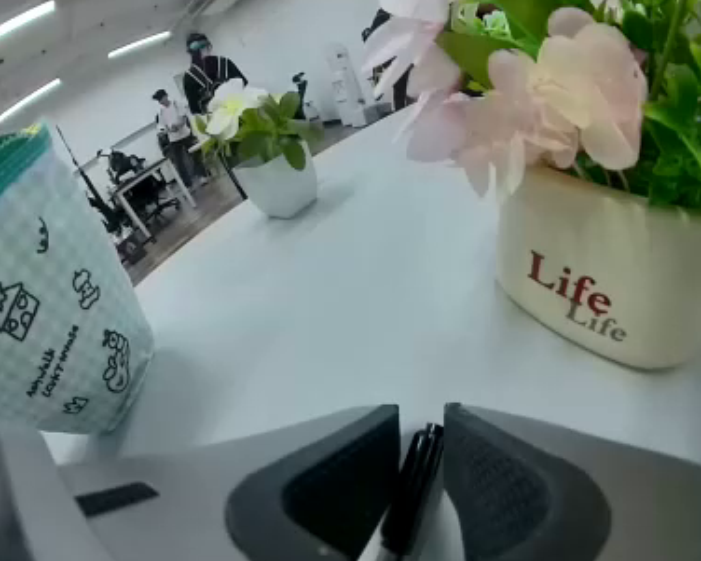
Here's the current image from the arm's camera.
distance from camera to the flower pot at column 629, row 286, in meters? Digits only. 0.068
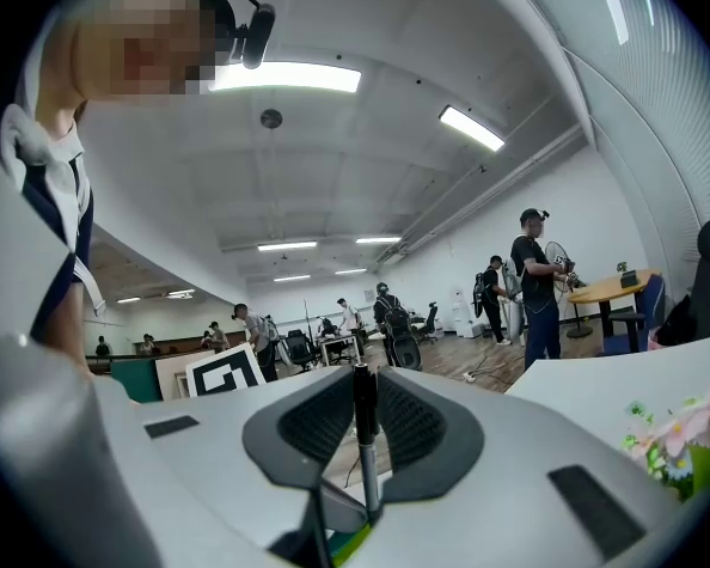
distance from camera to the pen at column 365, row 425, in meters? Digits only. 0.101
